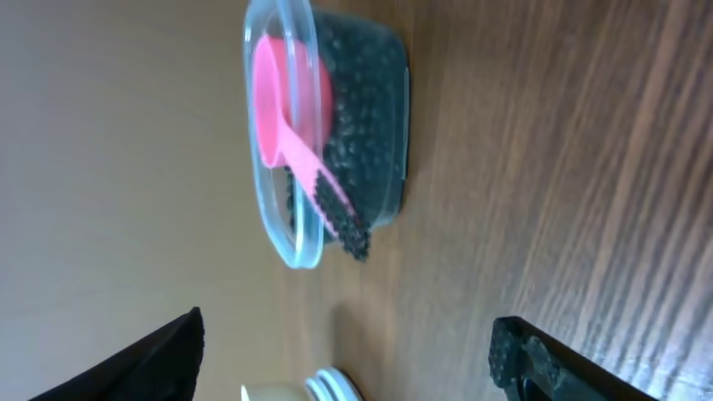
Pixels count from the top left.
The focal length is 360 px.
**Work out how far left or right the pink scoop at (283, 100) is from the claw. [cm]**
3.5 centimetres left

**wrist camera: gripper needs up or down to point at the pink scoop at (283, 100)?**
up

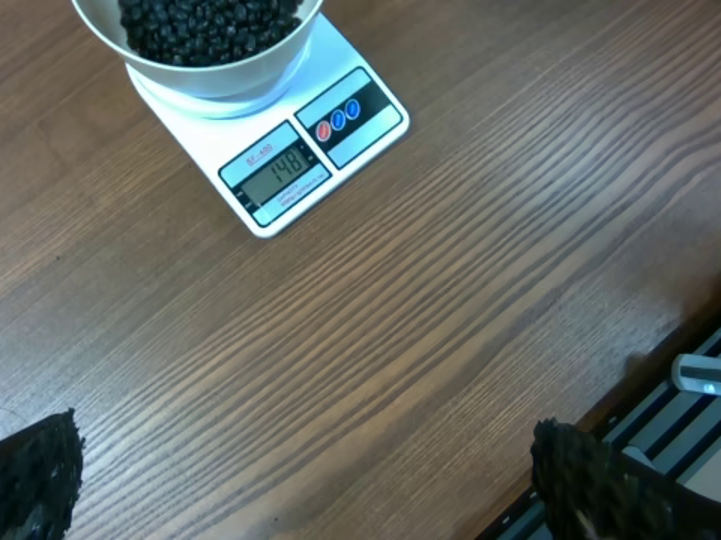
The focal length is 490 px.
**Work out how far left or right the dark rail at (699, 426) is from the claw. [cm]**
27.9 centimetres right

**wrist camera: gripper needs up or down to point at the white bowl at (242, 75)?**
up

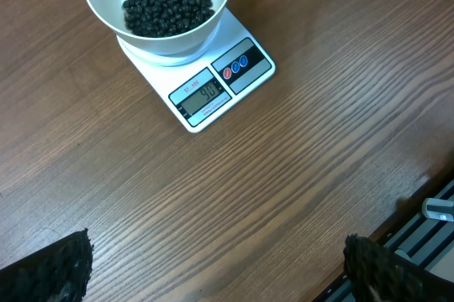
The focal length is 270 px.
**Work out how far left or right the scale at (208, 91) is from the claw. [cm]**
2.2 centimetres left

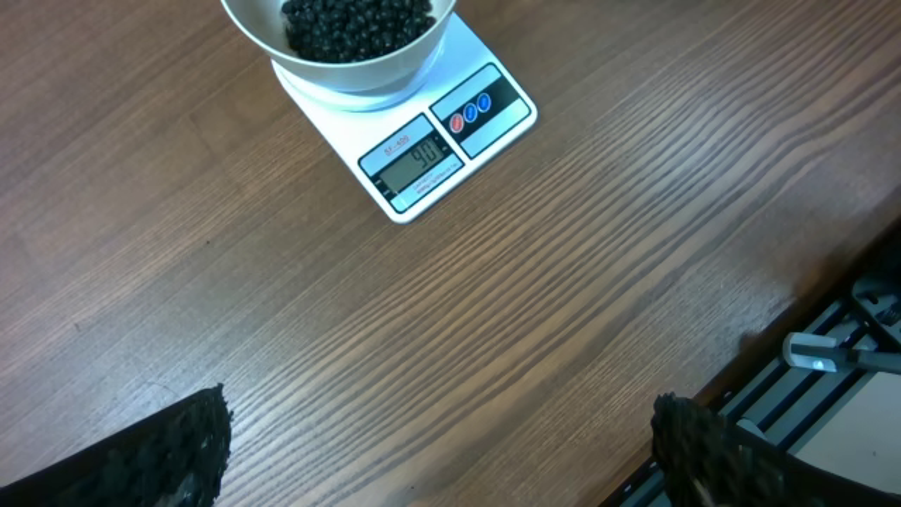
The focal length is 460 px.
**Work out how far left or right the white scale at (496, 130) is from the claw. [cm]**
3.6 centimetres right

